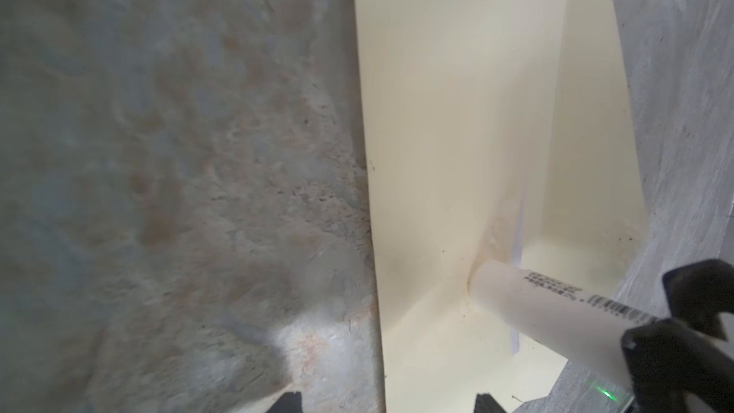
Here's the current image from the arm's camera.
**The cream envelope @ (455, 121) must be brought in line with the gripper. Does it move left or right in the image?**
left

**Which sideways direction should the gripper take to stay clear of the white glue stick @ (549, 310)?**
left

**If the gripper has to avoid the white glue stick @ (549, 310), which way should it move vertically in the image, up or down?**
down

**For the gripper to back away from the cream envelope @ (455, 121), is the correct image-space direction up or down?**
down

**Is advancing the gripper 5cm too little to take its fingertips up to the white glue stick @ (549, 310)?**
No

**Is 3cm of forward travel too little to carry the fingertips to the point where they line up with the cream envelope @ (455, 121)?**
Yes

